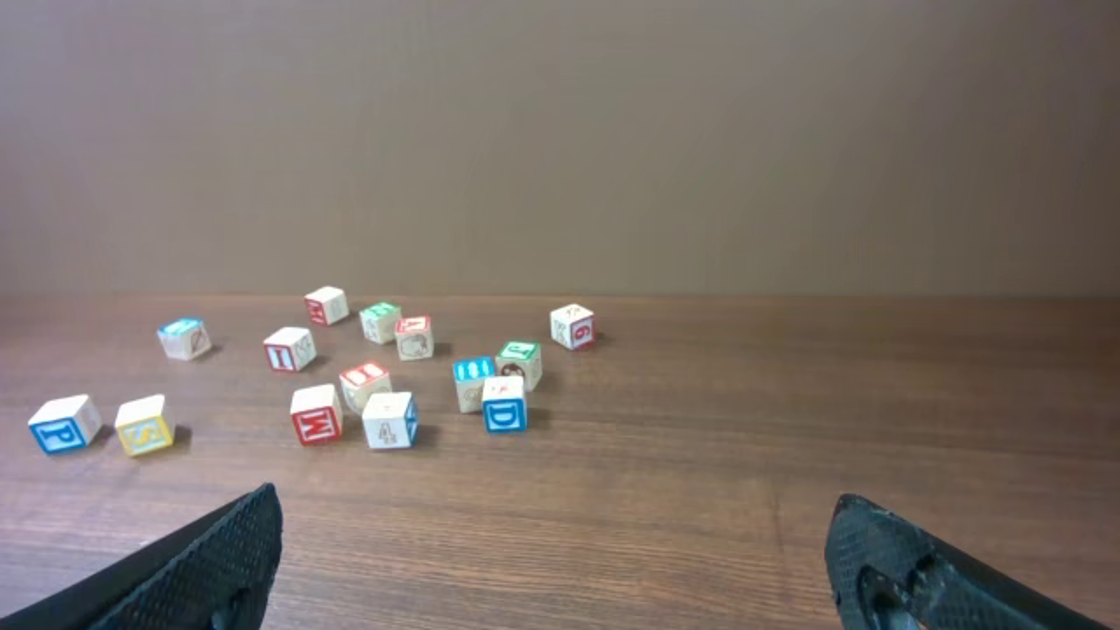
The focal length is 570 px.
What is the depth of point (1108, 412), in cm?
40.3
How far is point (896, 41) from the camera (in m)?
0.49
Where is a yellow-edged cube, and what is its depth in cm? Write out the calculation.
Pixel: (146, 431)
Opposite edges: (136, 402), (152, 450)
Size in pixels = √((152 − 136)² + (450 − 402)²) = 51 px
Actual size ≈ 3.9 cm
Depth = focal length × actual size / size in pixels = 570 × 3.9 / 51 = 43.6 cm
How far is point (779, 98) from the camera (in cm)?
52.4
